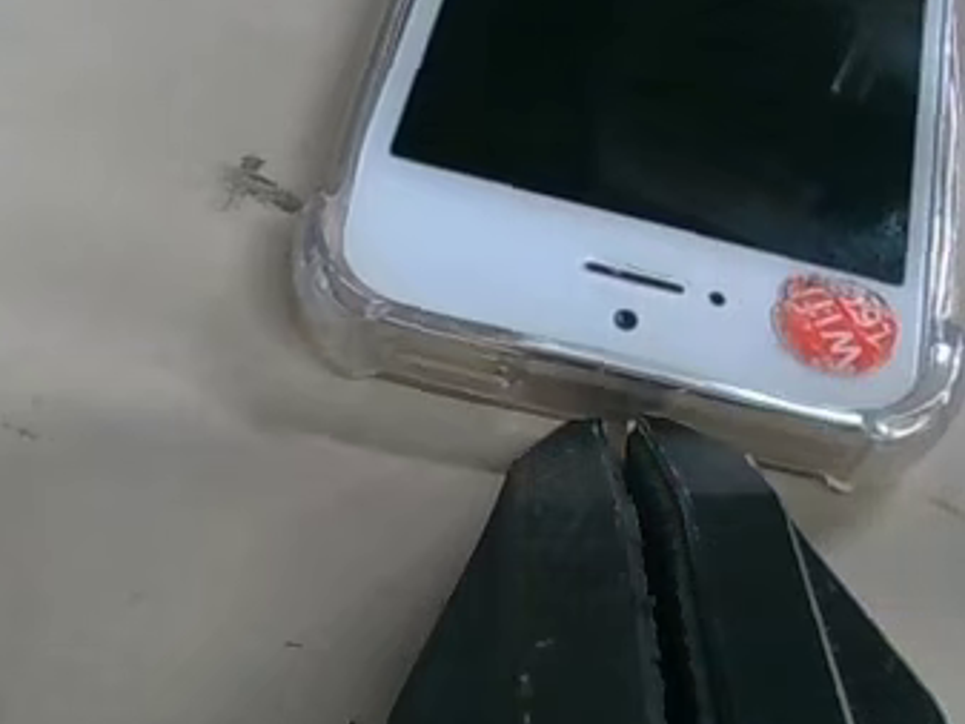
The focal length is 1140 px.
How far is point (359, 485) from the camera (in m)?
0.09
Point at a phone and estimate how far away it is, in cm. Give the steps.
Position in the image: (648, 147)
Edge pixels: (375, 64), (950, 70)
Size in the image = √((950 - 375)² + (70 - 64)²) = 575 px
Actual size ≈ 6.0 cm
Distance from the camera = focal length · actual size / size in the image = 1140 · 6.0 / 575 = 11.9 cm
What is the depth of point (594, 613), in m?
0.07
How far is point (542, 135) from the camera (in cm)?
10.8
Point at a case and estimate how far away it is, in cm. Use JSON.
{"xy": [362, 333], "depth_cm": 9.8}
